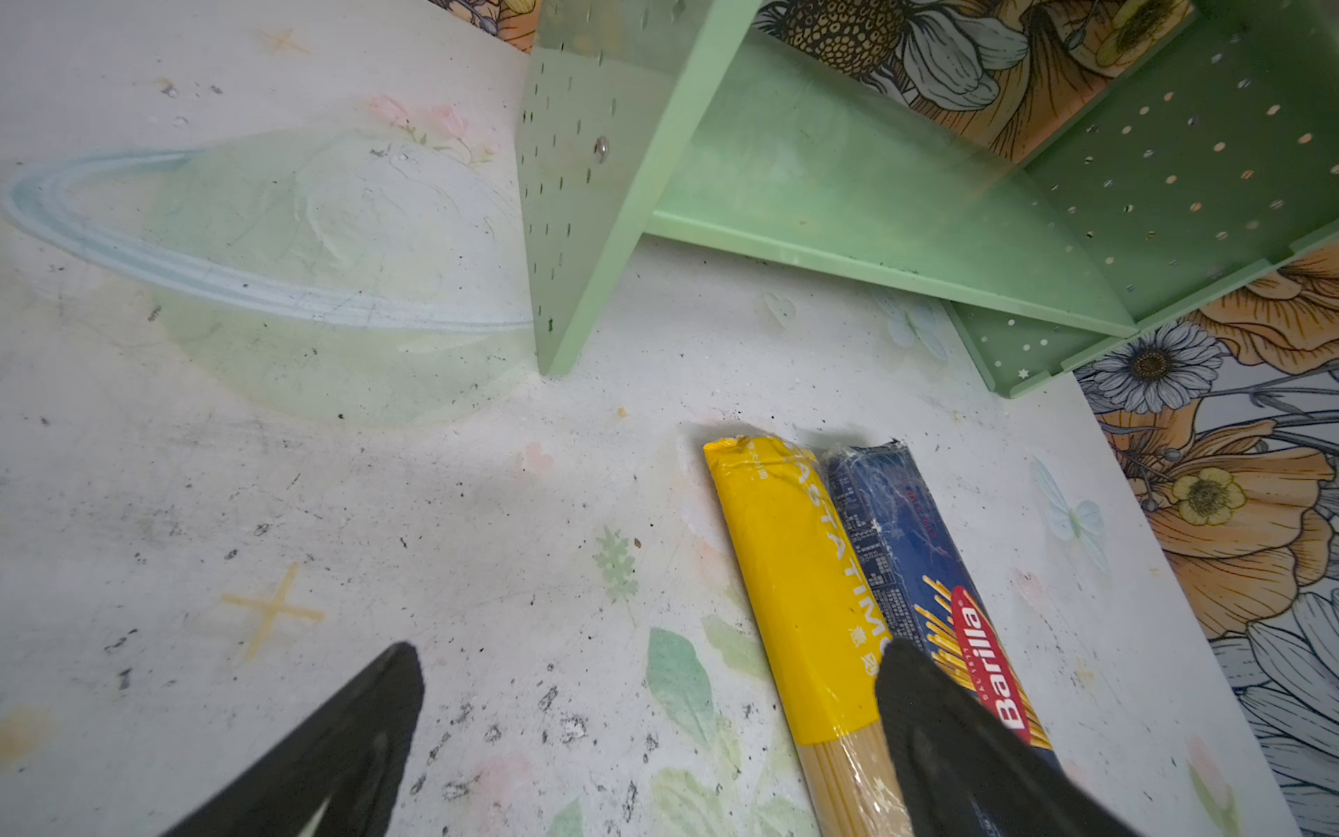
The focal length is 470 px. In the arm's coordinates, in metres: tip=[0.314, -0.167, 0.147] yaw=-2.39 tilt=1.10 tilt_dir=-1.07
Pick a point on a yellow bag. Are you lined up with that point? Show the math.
Yellow bag: pixel (791, 580)
Going straight down, the gripper lands at: (507, 705)
Error right in the picture ≈ 0.135 m
Error up in the picture ≈ 0.053 m
Picture right, in the arm's axes = (cos(yaw), sin(yaw)) = (cos(-2.39), sin(-2.39)) = (-0.731, -0.683)
Picture up, in the arm's axes = (-sin(yaw), cos(yaw)) = (0.683, -0.731)
Move = error right * picture right + error up * picture up = 0.135 * (-0.731, -0.683) + 0.053 * (0.683, -0.731) = (-0.062, -0.131) m
New position = tip + move = (0.314, -0.167) + (-0.062, -0.131) = (0.252, -0.298) m
Length of the move = sqrt((-0.062)^2 + (-0.131)^2) = 0.145 m
Lined up (within 0.02 m)? 0.145 >= 0.02, so no
